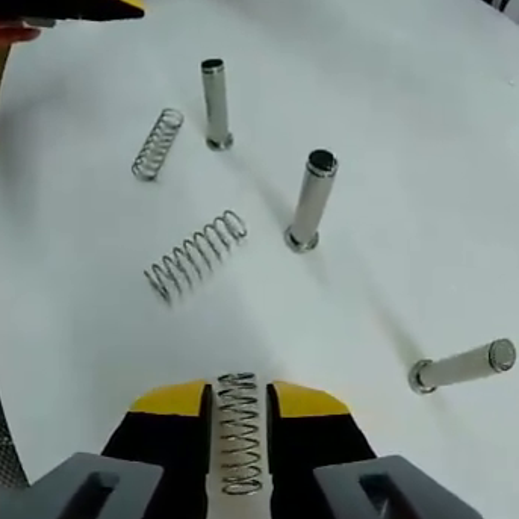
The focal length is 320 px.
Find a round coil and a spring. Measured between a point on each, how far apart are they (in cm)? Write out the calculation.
Round coil: pixel (241, 471), depth ≈ 10.6 cm
Spring: pixel (171, 274), depth ≈ 15.0 cm
Offset in the image plane ≈ 8.4 cm
Depth offset = 15.0 - 10.6 = 4.4 cm
Straight-line distance = √(offset in the image plane² + depth offset²) = √(8.4² + 4.4²) = 9.5 cm
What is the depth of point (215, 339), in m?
0.135
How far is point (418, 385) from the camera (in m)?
0.117
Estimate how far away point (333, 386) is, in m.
0.122
